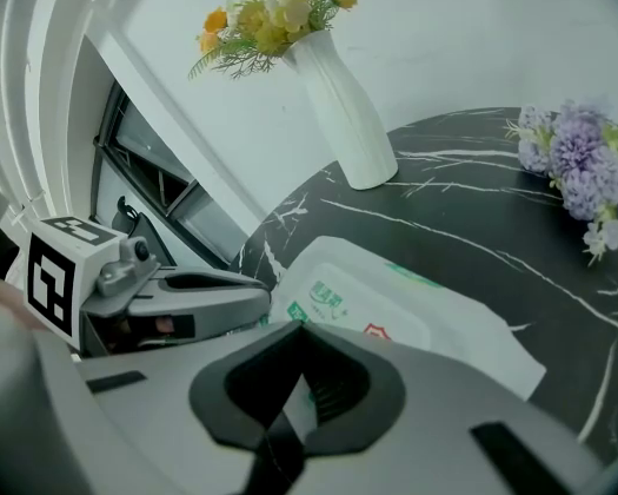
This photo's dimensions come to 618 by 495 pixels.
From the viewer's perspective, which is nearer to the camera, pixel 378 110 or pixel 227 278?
pixel 227 278

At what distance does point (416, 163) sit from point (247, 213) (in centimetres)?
59.7

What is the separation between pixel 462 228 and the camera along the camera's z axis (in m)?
0.14

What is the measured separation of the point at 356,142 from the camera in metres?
0.23

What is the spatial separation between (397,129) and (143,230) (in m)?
1.16

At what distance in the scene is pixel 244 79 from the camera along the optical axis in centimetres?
36.2

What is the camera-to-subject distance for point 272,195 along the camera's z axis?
2.105ft

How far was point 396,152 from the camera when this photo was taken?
31.1 centimetres

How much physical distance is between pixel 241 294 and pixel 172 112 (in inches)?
26.94

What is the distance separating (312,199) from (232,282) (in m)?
0.27

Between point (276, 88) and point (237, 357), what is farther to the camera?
point (276, 88)

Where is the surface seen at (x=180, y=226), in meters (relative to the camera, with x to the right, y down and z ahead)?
(-1.098, -0.166, 1.325)

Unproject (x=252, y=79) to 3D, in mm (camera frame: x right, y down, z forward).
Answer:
(-157, -461, 362)

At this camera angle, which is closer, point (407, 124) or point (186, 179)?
point (407, 124)

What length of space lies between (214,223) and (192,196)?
0.30 metres

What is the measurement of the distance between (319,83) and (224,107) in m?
0.42

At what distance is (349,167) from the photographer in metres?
0.27

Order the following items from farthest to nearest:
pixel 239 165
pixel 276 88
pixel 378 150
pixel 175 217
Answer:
pixel 175 217, pixel 239 165, pixel 276 88, pixel 378 150

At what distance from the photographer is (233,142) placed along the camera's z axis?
1.667ft

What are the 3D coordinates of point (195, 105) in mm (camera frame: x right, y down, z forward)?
(-370, -457, 421)

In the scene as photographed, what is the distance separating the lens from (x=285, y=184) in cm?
59.9

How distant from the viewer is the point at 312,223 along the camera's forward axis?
0.30 meters

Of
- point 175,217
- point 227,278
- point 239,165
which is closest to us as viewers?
point 227,278
